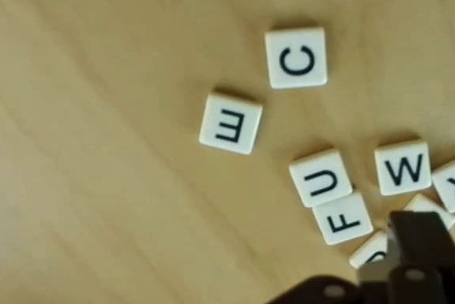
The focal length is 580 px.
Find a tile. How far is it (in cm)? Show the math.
Pixel: (294, 46)
Endpoints: (267, 60), (325, 55)
Size in the image = √((325 - 267)² + (60 - 55)²) = 58 px
Physical size ≈ 1.9 cm
Depth = focal length × physical size / size in the image = 580 × 1.9 / 58 = 19.0 cm
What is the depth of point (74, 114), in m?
0.197
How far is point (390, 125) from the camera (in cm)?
20.3
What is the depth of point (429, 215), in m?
0.163
